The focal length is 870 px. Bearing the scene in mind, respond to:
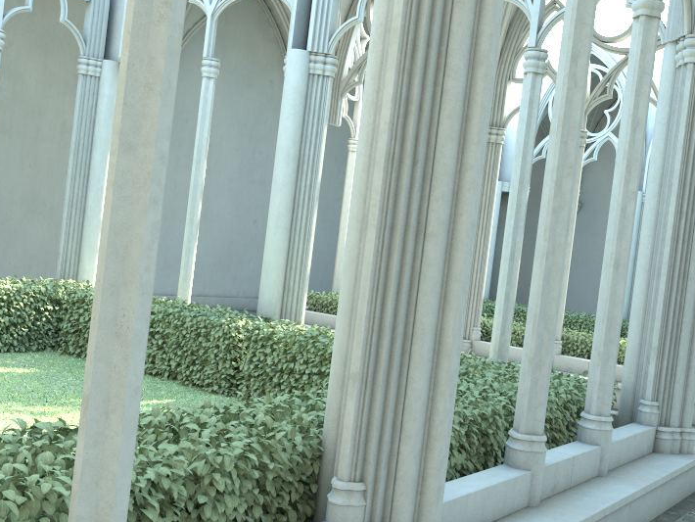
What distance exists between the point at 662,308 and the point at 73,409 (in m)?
5.35

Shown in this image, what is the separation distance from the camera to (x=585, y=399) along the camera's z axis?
655cm

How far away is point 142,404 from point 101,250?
613cm

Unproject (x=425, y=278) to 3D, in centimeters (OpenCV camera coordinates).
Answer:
(35, 8, 388)

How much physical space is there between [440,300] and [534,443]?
1903 mm

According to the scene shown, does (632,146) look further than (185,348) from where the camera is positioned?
No

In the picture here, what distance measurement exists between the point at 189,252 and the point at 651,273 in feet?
19.9

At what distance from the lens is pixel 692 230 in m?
7.60

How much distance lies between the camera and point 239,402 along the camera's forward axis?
930 cm

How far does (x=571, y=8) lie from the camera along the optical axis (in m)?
5.40

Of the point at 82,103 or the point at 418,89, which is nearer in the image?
the point at 418,89

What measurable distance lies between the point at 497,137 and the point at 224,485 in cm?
1117

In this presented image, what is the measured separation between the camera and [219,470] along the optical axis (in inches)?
146

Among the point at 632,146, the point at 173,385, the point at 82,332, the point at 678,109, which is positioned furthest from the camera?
the point at 82,332

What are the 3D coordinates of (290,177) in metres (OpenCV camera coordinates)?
(-0.67, -0.97, 10.24)

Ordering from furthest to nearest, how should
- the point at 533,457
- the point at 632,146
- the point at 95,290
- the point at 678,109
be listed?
the point at 678,109, the point at 632,146, the point at 533,457, the point at 95,290

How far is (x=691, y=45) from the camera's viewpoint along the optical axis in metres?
7.53

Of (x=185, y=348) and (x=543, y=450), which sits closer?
(x=543, y=450)

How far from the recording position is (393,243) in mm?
3851

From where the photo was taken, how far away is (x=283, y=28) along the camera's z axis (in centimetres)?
2164

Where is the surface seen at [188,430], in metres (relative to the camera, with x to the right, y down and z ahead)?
(-0.79, 0.84, 4.36)

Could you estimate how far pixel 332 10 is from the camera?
33.6 feet

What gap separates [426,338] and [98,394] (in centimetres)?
163
